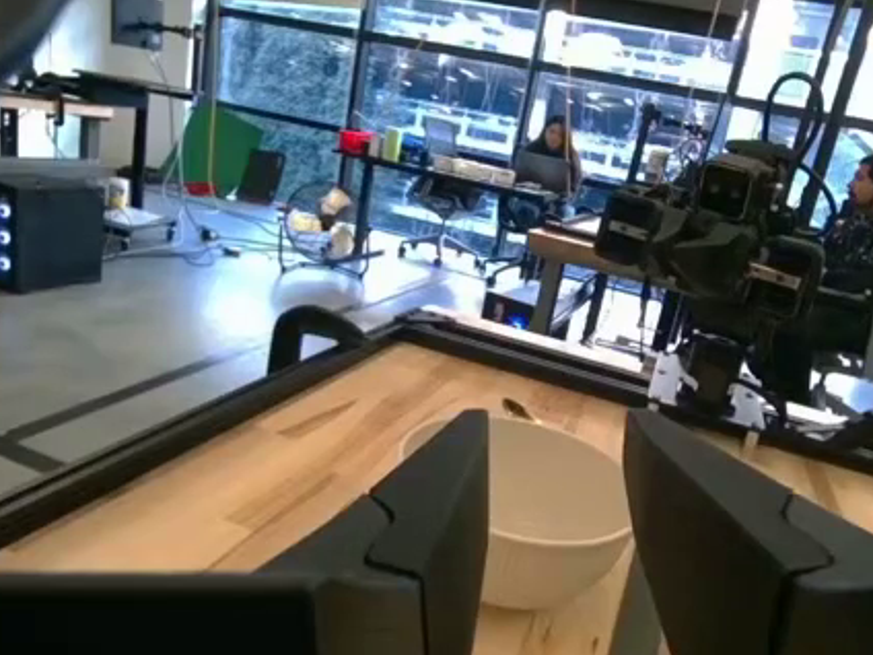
**Question:** Along the approach direction, how far is the bowl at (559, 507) past the fingertips in metres? Number only.
**Answer:** 0.295

**Question:** In the tool frame, what's the up-or-down component of the offset to the bowl from the tool axis in metres? Number only. Positive means up.
**Answer:** -0.218

